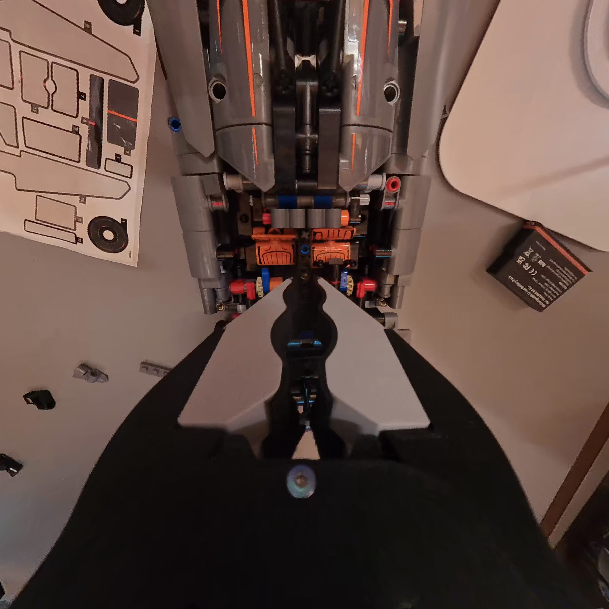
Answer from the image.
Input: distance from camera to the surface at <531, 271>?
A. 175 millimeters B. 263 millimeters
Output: A
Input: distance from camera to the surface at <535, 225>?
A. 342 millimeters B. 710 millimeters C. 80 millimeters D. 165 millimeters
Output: D
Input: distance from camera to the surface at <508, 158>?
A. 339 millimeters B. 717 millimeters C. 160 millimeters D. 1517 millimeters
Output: C
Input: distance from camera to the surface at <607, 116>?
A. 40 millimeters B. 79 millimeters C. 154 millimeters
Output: C
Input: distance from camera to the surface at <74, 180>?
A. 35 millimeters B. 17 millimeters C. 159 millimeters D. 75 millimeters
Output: C
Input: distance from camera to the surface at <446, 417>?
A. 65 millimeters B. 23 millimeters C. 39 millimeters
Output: A
